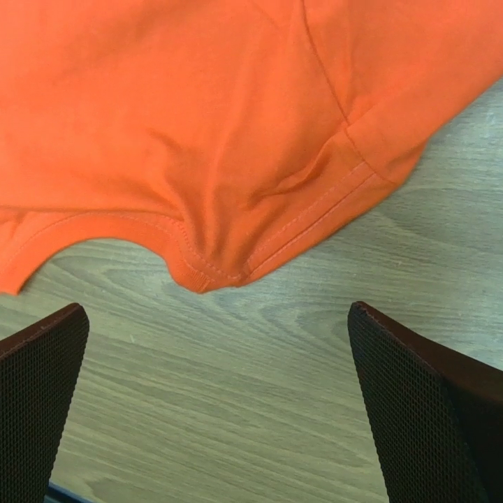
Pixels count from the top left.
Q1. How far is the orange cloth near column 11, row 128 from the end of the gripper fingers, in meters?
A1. 0.231 meters

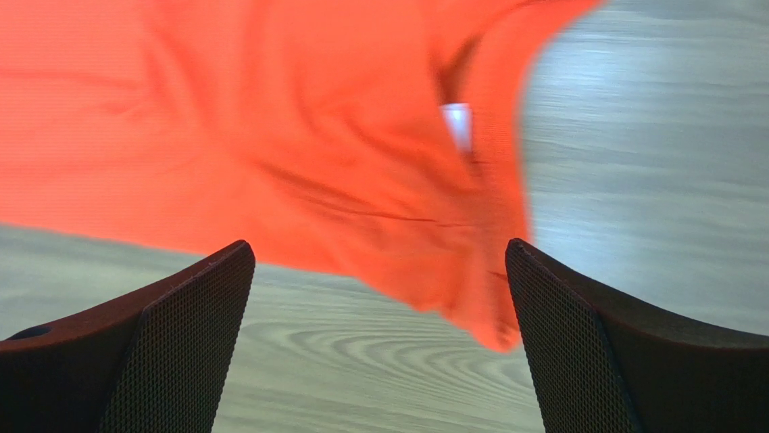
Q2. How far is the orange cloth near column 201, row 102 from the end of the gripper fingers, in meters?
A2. 0.176 meters

